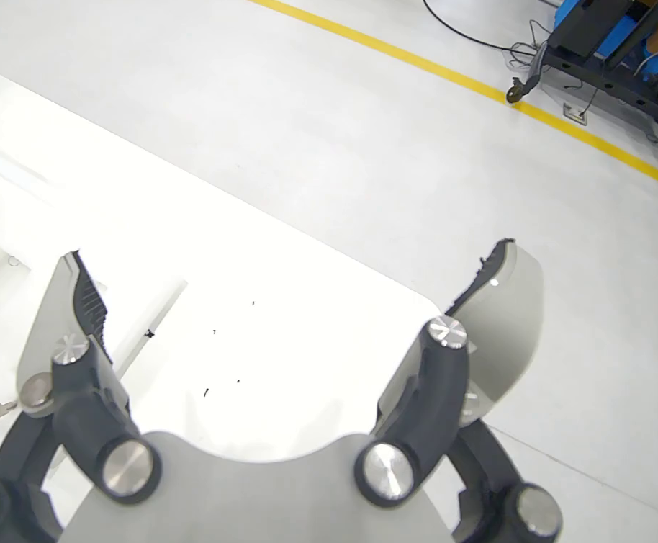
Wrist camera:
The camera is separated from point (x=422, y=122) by 1.440 m.
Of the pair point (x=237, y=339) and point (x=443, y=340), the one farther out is point (x=237, y=339).
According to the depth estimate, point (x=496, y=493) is 0.084 m from the camera.
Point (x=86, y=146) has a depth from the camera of 0.364 m.
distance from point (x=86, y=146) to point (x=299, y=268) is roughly 0.301 m
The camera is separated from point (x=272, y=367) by 0.341 m.
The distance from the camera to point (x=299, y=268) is 0.384 m.
